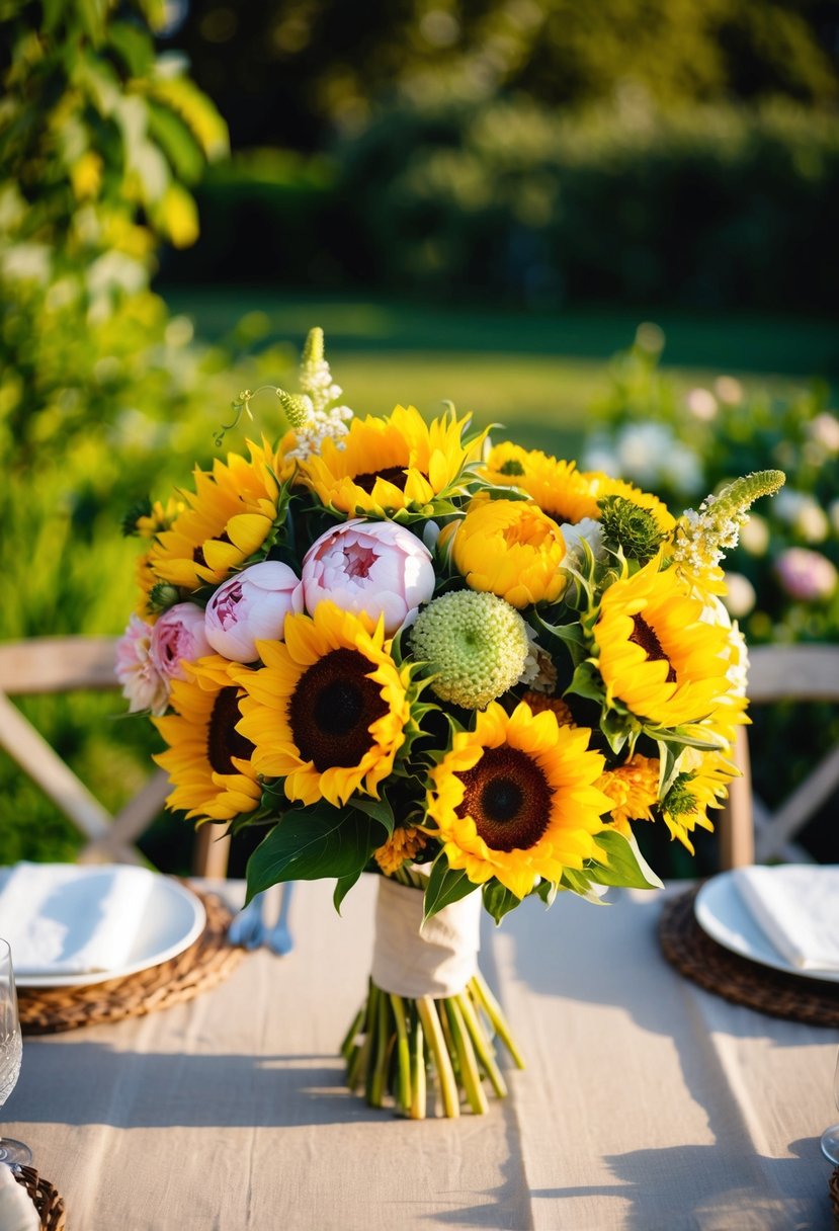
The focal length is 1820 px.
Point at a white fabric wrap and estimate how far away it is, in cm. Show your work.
Location: (426, 947)
Edges: (375, 912), (474, 974)
Apparent size = √((474 − 375)² + (974 − 912)²) = 117 px
True size ≈ 7.5 cm
Depth = focal length × true size ÷ apparent size = 1820 × 7.5 ÷ 117 = 116.7 cm
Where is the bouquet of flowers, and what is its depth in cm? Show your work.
Location: (437, 687)
Edges: (283, 392), (517, 1056)
Apparent size = √((517 − 283)² + (1056 − 392)²) = 704 px
True size ≈ 41.2 cm
Depth = focal length × true size ÷ apparent size = 1820 × 41.2 ÷ 704 = 106.5 cm
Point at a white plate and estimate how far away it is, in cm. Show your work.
Location: (150, 941)
Edges: (20, 986), (201, 902)
Apparent size = √((201 − 20)² + (986 − 902)²) = 200 px
True size ≈ 14.6 cm
Depth = focal length × true size ÷ apparent size = 1820 × 14.6 ÷ 200 = 132.9 cm
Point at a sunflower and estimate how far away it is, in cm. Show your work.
Location: (325, 706)
Edges: (315, 802), (332, 604)
Apparent size = √((332 − 315)² + (802 − 604)²) = 199 px
True size ≈ 11.3 cm
Depth = focal length × true size ÷ apparent size = 1820 × 11.3 ÷ 199 = 103.3 cm
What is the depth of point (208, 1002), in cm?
129.3
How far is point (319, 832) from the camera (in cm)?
105.6
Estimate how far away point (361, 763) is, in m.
1.005
